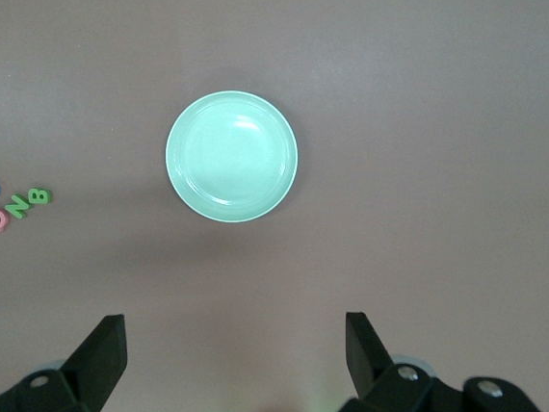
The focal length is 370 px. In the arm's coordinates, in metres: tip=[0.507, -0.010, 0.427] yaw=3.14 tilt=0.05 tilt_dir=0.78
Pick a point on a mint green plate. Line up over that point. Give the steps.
Mint green plate: at (231, 146)
Spot straight below the gripper: (261, 180)
Error right in the picture ≈ -0.045 m
Error up in the picture ≈ 0.054 m
Picture right, in the arm's axes = (cos(yaw), sin(yaw)) = (cos(3.14), sin(3.14)) = (-1.000, 0.002)
Picture up, in the arm's axes = (-sin(yaw), cos(yaw)) = (-0.002, -1.000)
Move = error right * picture right + error up * picture up = -0.045 * (-1.000, 0.002) + 0.054 * (-0.002, -1.000) = (0.045, -0.054) m
Goal = tip + move = (0.507, -0.010) + (0.045, -0.054) = (0.552, -0.064) m
Length of the move = sqrt(0.045^2 + (-0.054)^2) = 0.070 m
Lined up already (within 0.02 m)? 0.070 >= 0.02, so no
